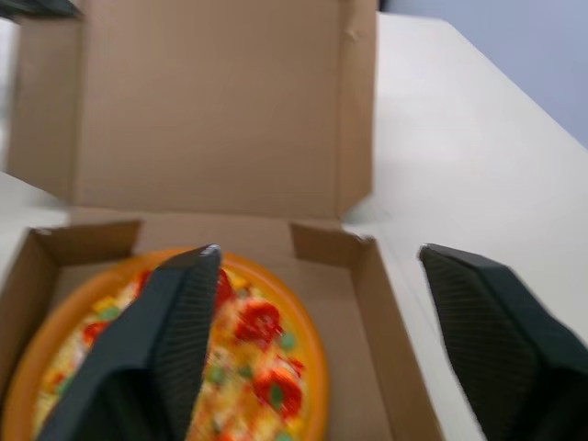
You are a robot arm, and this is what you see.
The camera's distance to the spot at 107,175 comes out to 0.290 m.
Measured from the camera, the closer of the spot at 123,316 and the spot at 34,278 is the spot at 123,316.
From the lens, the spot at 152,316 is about 0.064 m away.
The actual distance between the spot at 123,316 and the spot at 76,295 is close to 0.191 m.
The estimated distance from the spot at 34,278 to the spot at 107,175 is 0.097 m.
